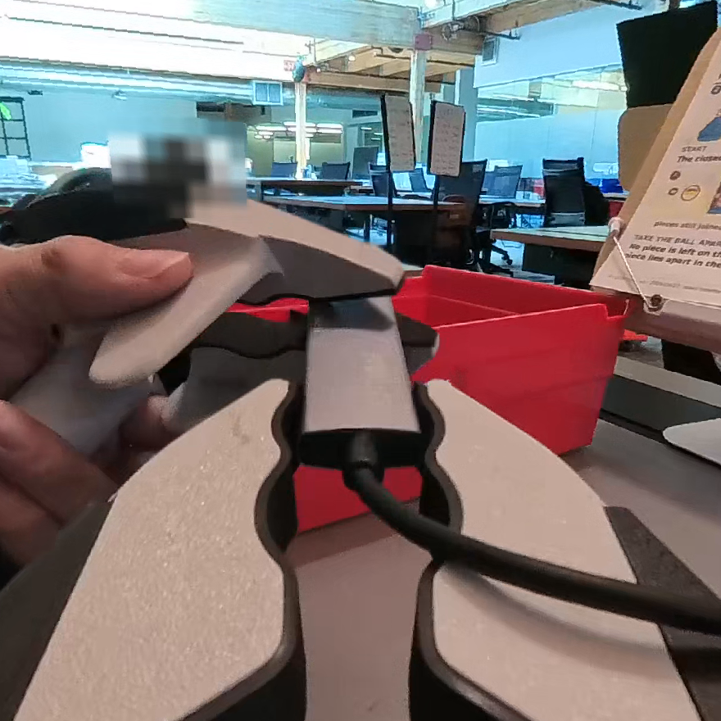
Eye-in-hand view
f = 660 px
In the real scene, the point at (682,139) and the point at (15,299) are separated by 43.1 cm, point to point.
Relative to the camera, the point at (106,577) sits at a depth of 7.9 cm.
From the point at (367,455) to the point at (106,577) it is 4.5 cm.
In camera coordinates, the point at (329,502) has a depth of 33.4 cm.
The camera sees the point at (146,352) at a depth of 14.4 cm.
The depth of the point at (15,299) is 16.8 cm.
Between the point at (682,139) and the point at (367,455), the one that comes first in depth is the point at (367,455).
